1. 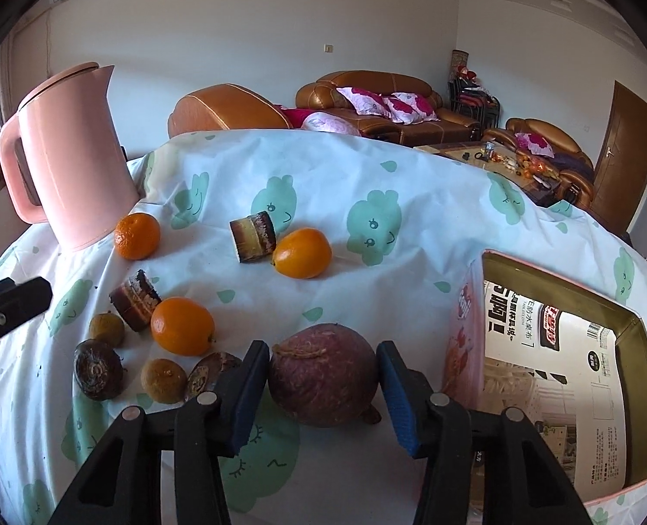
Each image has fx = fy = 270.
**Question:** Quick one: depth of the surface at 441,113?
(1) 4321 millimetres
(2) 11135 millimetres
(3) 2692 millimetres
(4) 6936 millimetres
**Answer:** (3)

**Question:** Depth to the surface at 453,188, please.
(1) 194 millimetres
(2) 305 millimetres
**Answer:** (1)

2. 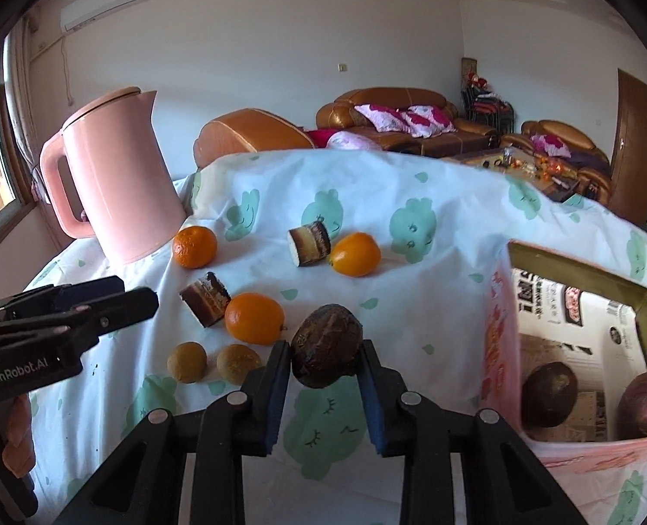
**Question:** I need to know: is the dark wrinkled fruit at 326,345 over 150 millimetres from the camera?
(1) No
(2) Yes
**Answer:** (1)

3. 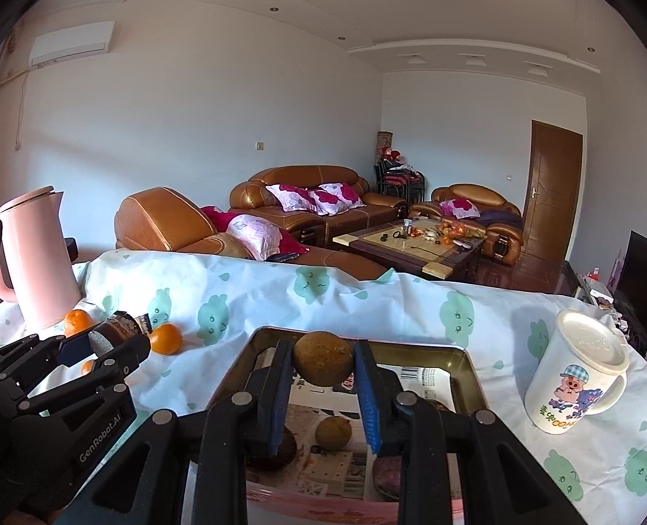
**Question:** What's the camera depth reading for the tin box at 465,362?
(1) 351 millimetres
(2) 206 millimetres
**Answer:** (2)

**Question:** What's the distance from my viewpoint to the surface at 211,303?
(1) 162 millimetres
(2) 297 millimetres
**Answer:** (2)

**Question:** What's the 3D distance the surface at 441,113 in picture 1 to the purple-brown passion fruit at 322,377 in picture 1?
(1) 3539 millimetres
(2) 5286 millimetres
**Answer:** (1)

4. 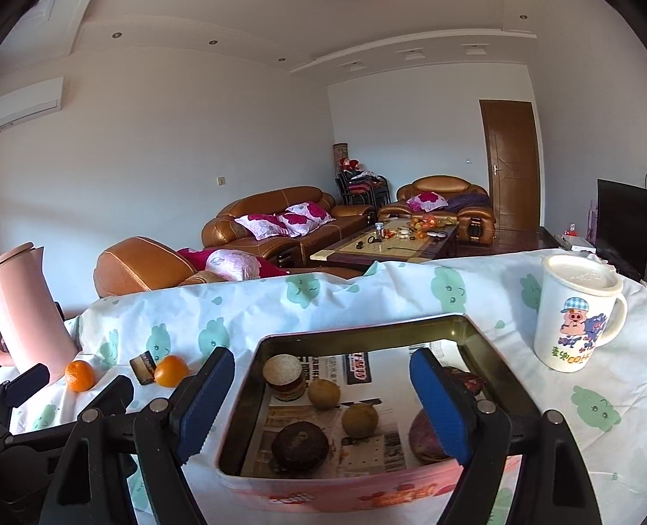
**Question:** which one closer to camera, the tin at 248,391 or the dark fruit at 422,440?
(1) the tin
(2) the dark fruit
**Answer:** (2)

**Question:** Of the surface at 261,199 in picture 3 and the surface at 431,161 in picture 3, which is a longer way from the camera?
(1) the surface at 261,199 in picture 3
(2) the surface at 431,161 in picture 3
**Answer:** (2)

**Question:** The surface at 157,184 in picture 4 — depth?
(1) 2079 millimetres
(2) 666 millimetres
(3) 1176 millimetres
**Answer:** (1)

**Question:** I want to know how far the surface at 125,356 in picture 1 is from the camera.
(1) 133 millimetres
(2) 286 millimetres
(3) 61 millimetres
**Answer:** (1)

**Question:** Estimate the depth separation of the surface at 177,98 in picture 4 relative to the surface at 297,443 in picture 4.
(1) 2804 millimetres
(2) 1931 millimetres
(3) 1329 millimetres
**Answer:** (2)

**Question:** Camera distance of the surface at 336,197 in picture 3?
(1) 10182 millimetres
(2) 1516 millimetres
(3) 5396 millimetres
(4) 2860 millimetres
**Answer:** (4)

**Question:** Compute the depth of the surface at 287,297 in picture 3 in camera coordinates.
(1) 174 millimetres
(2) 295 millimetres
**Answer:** (2)

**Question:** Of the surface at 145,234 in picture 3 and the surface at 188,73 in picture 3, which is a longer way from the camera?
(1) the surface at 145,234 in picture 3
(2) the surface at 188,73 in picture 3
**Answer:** (2)

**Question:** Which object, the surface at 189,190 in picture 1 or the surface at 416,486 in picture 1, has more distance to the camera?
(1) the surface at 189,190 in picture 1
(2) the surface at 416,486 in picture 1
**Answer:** (1)

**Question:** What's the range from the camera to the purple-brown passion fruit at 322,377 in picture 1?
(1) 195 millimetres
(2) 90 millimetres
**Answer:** (2)

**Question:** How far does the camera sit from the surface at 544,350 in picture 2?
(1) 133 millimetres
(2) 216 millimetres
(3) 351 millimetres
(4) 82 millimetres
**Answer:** (1)

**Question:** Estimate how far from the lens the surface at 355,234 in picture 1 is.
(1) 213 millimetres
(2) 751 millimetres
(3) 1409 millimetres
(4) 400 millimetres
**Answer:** (1)

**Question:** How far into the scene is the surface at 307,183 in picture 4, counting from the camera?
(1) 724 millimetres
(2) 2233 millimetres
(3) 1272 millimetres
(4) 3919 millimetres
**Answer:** (4)

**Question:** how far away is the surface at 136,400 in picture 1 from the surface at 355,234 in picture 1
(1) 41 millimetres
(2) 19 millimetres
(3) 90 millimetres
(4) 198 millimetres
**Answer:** (4)

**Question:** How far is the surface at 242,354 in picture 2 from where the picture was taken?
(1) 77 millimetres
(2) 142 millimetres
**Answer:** (2)

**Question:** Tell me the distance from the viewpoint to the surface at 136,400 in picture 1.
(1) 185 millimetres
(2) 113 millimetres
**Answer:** (2)

